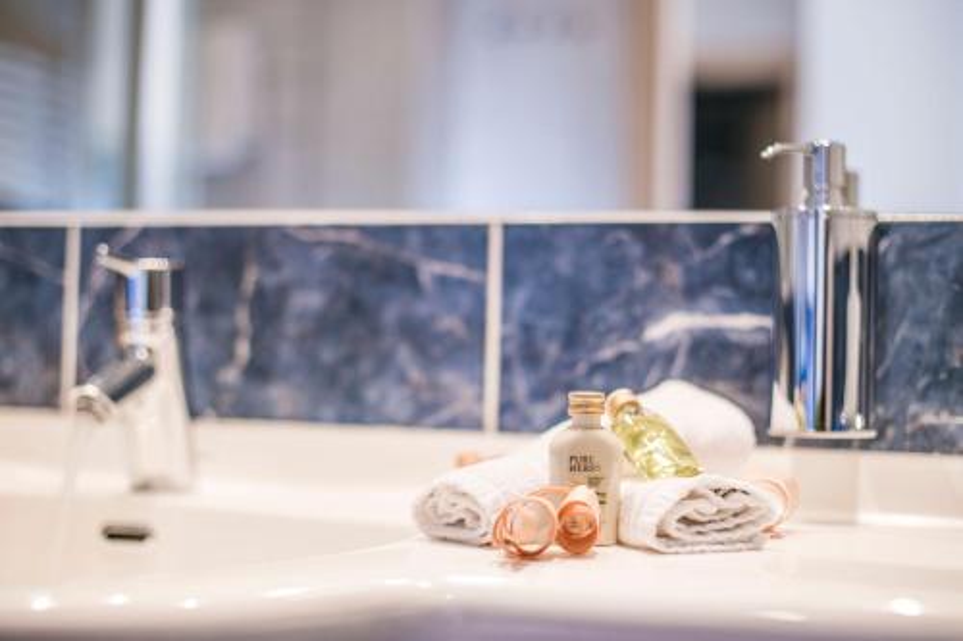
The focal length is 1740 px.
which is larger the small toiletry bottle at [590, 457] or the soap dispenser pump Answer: The soap dispenser pump.
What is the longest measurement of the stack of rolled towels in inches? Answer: 7.2 in.
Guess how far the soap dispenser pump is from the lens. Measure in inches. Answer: 38.1 in.
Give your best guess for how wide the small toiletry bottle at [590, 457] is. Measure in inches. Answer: 1.4 in.
